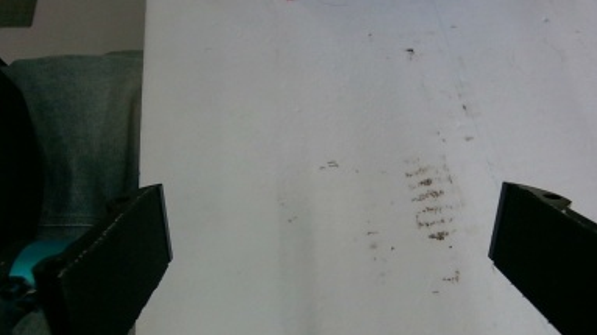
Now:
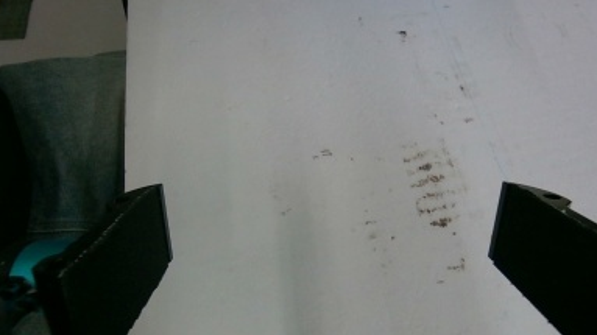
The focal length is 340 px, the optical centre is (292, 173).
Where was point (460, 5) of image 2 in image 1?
[466, 26]
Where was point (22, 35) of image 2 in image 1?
[29, 23]
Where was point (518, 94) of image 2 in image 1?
[517, 115]
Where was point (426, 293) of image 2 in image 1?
[421, 303]
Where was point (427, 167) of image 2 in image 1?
[428, 182]
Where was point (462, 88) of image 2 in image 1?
[464, 107]
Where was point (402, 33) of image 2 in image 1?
[410, 51]
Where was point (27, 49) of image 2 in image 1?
[33, 38]
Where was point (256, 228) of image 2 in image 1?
[263, 233]
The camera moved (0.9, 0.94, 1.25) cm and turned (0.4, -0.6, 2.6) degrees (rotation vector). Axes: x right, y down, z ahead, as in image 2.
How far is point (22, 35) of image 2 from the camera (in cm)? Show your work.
In image 1: (29, 23)
Lens distortion: small
Without the rotation = (29, 23) rotated by (-0.4, 0.6, -2.6) degrees = (29, 39)
Disparity in x = 29 - 22 = 7 px, too small to triangulate
Estimated depth ≈ 109.3 cm
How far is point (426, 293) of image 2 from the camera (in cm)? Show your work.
In image 1: (421, 303)
Lens distortion: small
Without the rotation = (421, 303) rotated by (-0.4, 0.6, -2.6) degrees = (431, 300)
Disparity in y = 300 - 293 = 7 px, too small to triangulate
Estimated depth ≈ 23.9 cm
